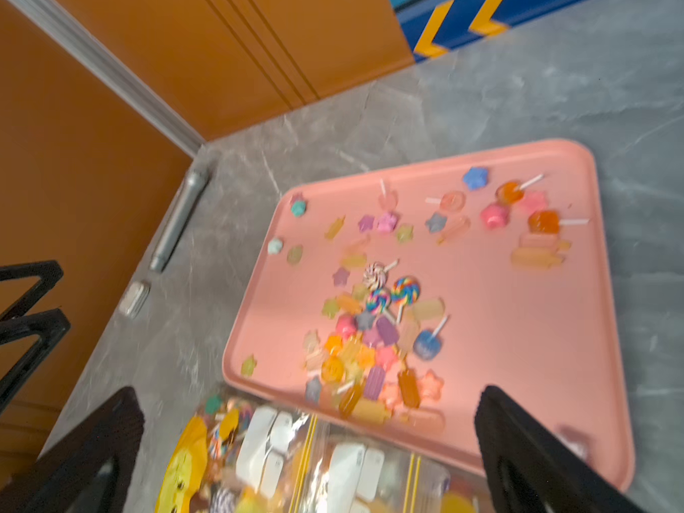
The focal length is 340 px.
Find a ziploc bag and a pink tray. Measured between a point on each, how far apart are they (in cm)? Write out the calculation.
Ziploc bag: at (235, 467), depth: about 31.6 cm
Pink tray: at (528, 335), depth: about 26.1 cm
Gap across the image: about 27.2 cm
Depth gap = 31.6 - 26.1 = 5.5 cm
Total distance = sqrt(gap across the image^2 + depth gap^2) = sqrt(27.2^2 + 5.5^2) = 27.8 cm
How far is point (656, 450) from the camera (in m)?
0.199
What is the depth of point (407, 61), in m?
0.570
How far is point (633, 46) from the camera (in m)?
0.337
